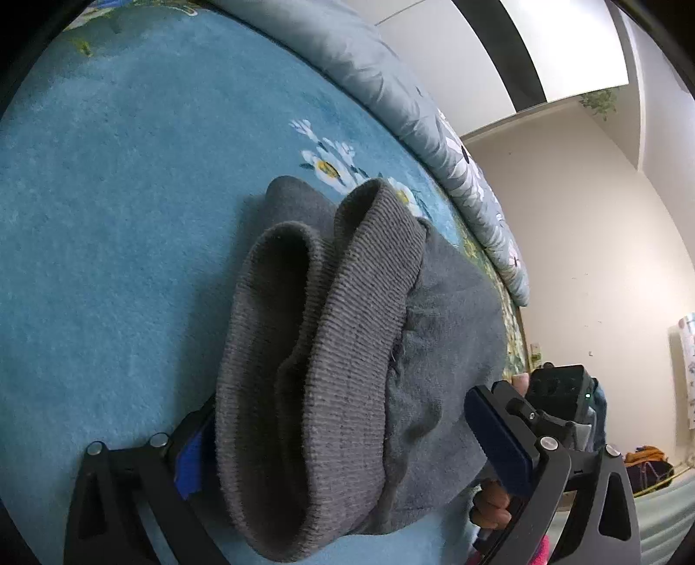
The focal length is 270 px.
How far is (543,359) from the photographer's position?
1.751 m

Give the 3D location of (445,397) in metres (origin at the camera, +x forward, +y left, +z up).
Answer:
(0.114, -0.044, -0.043)

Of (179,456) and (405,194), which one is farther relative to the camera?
(405,194)

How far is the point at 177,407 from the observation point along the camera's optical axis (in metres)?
0.081

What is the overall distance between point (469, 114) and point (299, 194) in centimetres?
193.0

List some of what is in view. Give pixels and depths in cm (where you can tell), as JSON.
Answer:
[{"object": "grey sweater", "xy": [330, 348], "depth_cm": 7.3}, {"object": "blue bed cover", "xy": [108, 217]}]

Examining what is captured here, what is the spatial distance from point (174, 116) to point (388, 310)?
0.164m

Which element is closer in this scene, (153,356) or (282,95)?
(153,356)

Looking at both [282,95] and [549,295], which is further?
[549,295]

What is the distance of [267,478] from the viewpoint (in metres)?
0.075

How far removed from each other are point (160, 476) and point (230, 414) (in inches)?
1.28

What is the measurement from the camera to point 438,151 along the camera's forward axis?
1.342ft

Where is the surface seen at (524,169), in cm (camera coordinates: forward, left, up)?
(221.3, -192.1, 150.9)

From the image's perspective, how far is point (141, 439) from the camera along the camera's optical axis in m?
0.065

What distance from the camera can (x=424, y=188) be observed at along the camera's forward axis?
399 millimetres

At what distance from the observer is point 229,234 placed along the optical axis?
12.2 centimetres

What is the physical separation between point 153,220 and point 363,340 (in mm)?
103

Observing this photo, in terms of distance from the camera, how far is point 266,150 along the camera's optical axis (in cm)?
15.8
